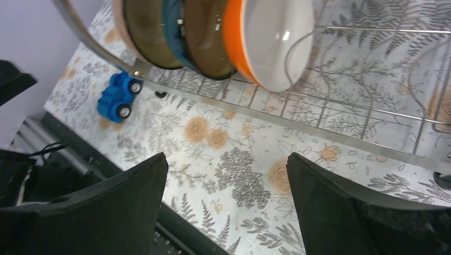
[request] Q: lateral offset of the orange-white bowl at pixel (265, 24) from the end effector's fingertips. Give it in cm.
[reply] 3.9 right
